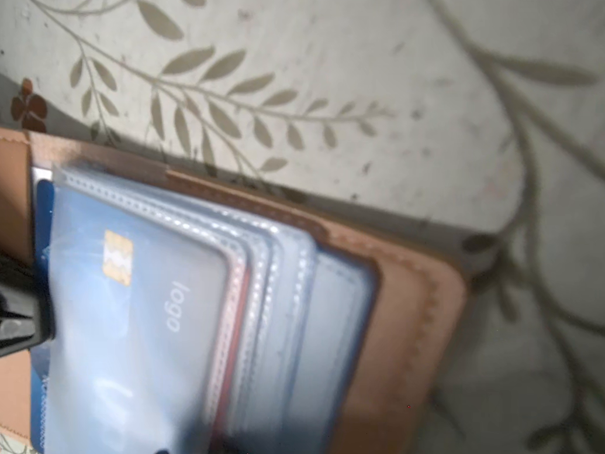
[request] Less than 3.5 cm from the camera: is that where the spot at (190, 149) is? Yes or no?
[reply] No.
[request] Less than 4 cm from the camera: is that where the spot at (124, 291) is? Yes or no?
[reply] No.
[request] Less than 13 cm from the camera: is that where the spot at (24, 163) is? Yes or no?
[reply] Yes.
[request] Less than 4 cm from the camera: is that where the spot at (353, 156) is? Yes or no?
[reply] No.
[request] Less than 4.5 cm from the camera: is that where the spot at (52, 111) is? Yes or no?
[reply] No.
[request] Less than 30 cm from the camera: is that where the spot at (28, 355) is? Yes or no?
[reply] Yes.
